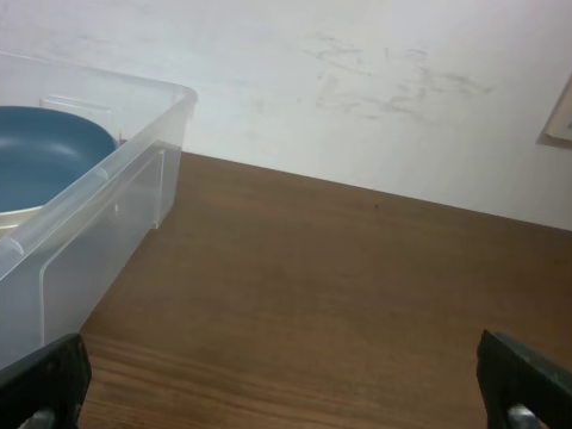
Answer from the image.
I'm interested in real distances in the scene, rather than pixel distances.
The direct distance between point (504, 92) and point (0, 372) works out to 63.6 cm.
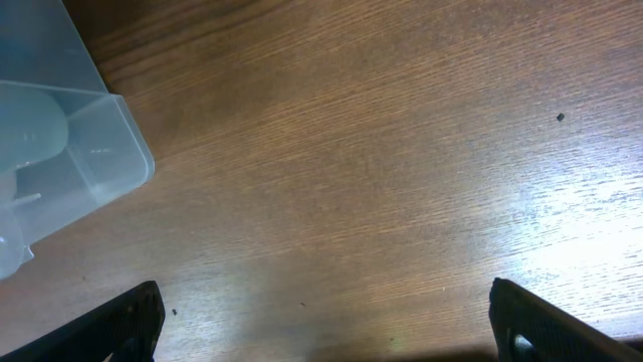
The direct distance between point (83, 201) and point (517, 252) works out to 37.4 cm.
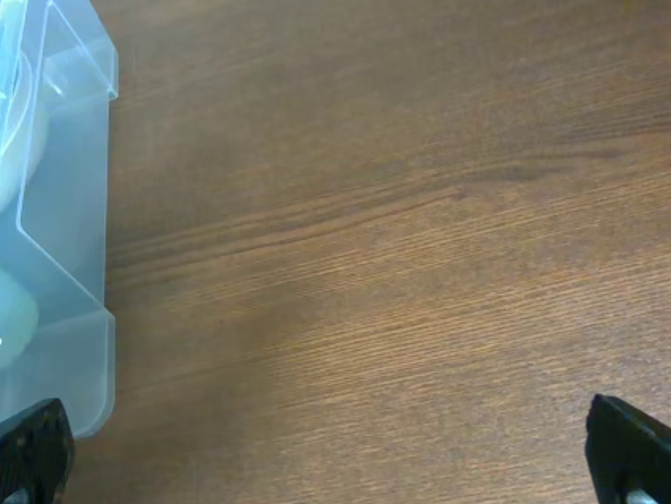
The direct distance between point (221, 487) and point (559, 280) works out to 21.3 cm.
